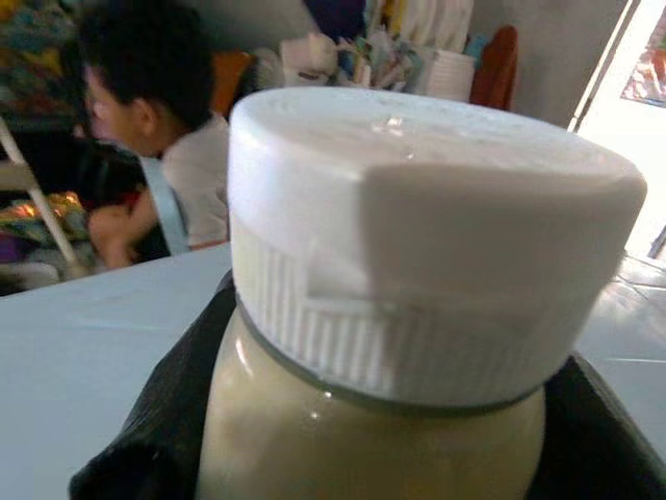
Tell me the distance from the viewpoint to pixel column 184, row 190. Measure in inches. Approximately 25.9 inches
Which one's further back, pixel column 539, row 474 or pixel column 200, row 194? Pixel column 200, row 194
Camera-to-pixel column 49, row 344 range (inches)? Approximately 7.2 inches
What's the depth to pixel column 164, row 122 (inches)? Approximately 25.7 inches
